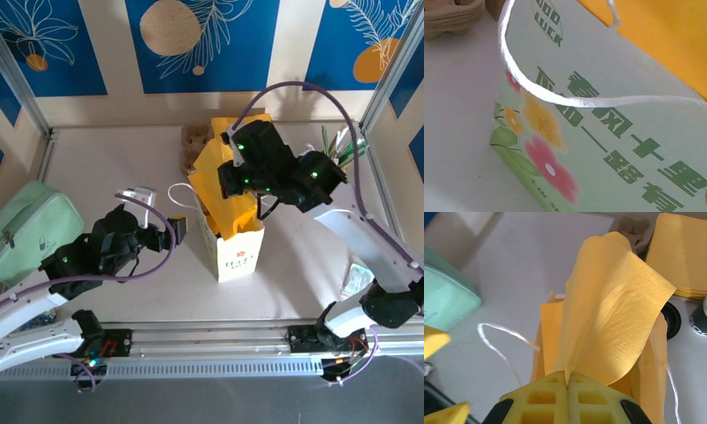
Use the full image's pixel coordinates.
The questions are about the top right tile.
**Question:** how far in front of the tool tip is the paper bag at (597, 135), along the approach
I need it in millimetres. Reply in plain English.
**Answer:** The along-axis distance from the fingertips to the paper bag at (597, 135) works out to 94 mm.

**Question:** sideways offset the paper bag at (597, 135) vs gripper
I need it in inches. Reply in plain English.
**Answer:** Compared with the fingertips, the paper bag at (597, 135) sits off to the side by 1.5 in to the right.

